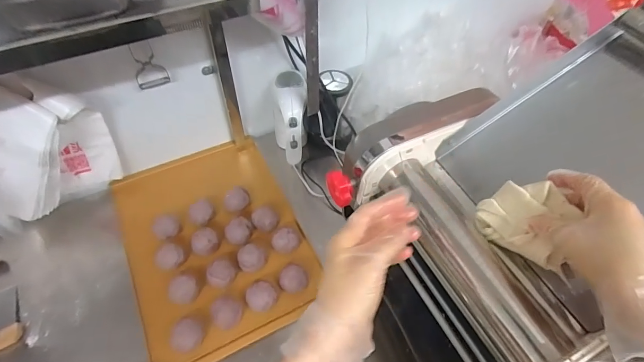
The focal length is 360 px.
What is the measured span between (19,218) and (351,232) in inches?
27.69

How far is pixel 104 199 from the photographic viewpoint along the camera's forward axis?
32.36 inches

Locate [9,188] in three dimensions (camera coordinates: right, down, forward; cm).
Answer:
(-56.6, 1.4, 65.0)

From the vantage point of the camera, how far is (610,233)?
0.291 meters

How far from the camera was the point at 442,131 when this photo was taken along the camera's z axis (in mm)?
435

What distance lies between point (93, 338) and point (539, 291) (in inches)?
27.32

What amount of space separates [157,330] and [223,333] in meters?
0.109

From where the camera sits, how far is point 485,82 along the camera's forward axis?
0.787 m

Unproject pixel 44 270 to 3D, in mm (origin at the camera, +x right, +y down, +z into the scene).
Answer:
(-567, 184, 733)

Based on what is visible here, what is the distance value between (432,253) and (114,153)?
2.110 feet

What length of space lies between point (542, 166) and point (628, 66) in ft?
0.561

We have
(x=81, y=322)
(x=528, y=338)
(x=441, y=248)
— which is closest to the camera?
(x=528, y=338)

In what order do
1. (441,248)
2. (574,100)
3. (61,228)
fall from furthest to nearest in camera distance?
(61,228), (574,100), (441,248)

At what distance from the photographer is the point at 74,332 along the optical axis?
629 mm

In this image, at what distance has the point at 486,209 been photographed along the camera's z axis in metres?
0.401

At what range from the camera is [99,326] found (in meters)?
0.639

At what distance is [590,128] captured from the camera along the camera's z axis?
1.617 ft

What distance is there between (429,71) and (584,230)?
576mm

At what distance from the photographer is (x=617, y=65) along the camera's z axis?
0.450 m

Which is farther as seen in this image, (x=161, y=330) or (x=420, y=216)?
(x=161, y=330)

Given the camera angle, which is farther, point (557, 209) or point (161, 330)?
point (161, 330)

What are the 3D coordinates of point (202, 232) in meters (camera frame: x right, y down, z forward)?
(-0.232, 0.100, 0.698)

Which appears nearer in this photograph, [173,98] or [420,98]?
[173,98]
